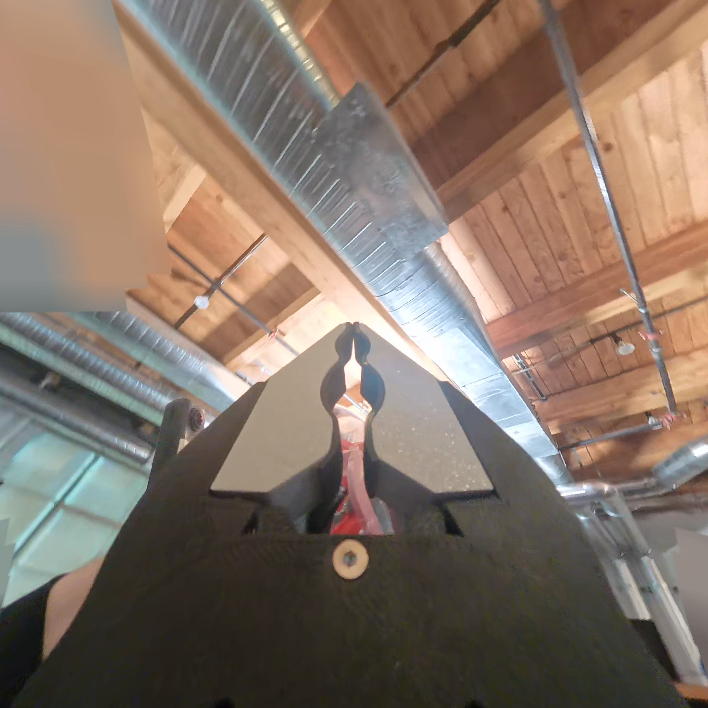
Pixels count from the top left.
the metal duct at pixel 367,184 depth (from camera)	1.33 metres.
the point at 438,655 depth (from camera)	0.04 metres.
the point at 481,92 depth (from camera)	1.72 metres.
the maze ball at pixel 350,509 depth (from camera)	0.13 metres.
